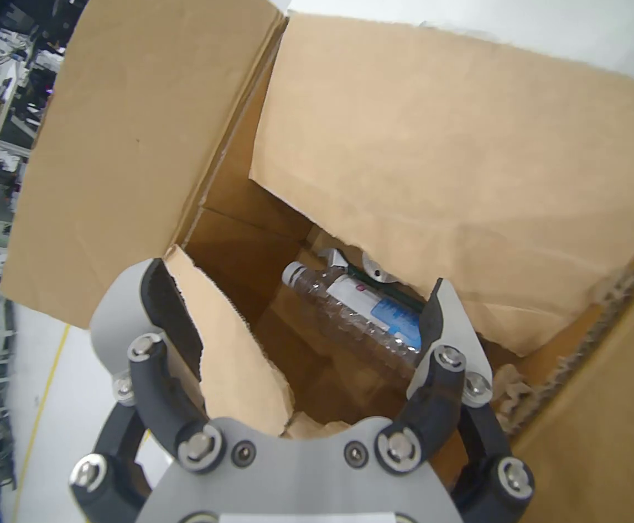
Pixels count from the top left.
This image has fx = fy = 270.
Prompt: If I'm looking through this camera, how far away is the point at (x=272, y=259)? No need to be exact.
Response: 311 millimeters.

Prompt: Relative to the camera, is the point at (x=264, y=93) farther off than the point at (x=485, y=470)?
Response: Yes.

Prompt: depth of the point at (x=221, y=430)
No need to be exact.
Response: 59 millimeters.

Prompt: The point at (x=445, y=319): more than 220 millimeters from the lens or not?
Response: No.

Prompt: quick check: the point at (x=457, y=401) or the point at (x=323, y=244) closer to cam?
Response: The point at (x=457, y=401).

